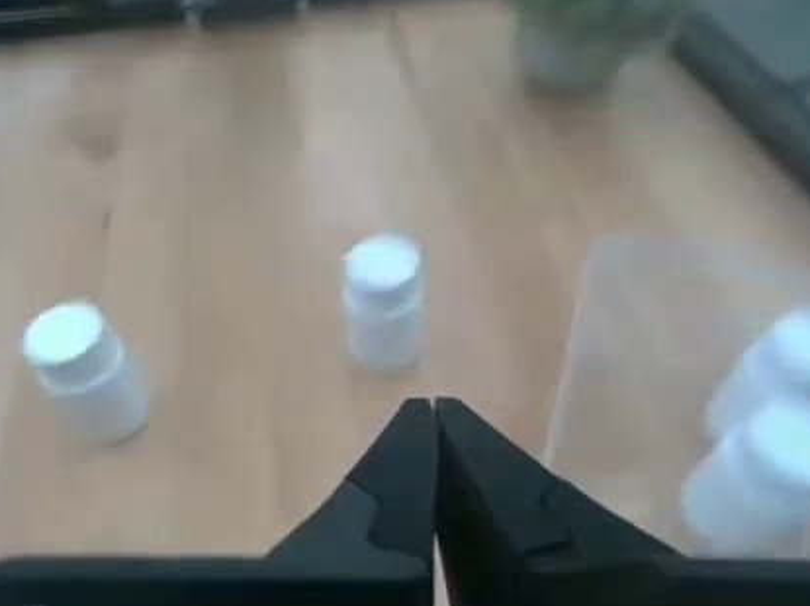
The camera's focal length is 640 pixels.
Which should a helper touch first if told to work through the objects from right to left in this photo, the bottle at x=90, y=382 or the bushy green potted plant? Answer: the bushy green potted plant
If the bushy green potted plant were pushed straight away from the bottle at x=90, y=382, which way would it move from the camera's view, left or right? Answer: right
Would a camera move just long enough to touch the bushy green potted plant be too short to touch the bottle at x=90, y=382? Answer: no
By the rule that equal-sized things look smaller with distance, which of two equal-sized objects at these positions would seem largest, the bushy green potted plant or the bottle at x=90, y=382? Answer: the bottle
